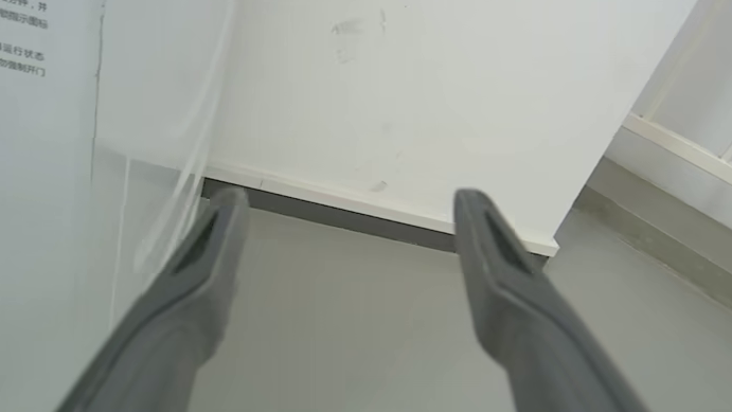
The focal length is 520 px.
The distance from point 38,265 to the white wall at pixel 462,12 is 71.0cm.
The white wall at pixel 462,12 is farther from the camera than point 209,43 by 29.4cm.
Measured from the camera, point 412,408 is 72.6cm away.
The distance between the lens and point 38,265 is 26.2cm.
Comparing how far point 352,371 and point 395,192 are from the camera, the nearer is point 352,371.
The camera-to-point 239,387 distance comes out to 67.2cm.
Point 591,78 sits 87.0cm from the camera.
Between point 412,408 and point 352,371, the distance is 9.5cm.
